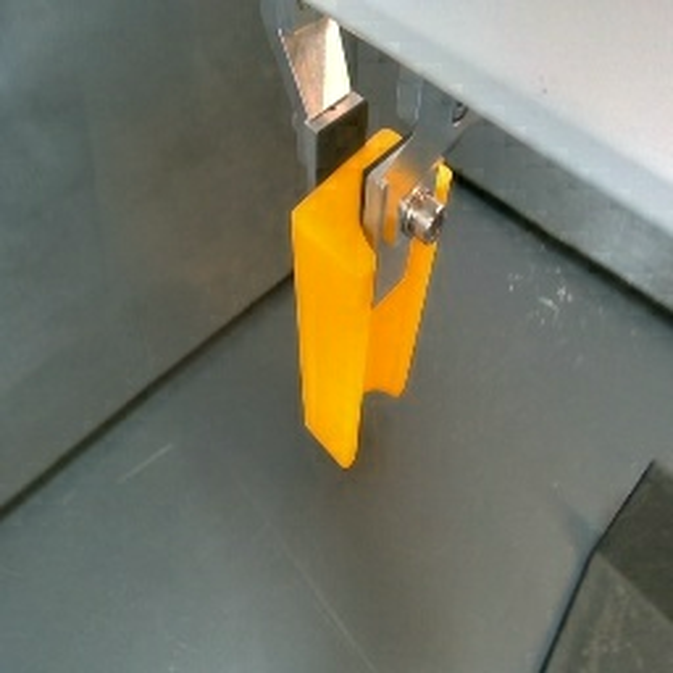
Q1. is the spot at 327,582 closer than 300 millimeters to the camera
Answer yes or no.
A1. yes

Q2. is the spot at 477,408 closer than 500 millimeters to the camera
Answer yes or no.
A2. yes

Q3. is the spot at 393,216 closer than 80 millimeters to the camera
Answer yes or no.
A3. no

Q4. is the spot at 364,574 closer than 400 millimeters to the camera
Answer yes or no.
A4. yes

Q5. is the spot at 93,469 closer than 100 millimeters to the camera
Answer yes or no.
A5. no

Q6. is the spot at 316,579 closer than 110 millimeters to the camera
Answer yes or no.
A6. no

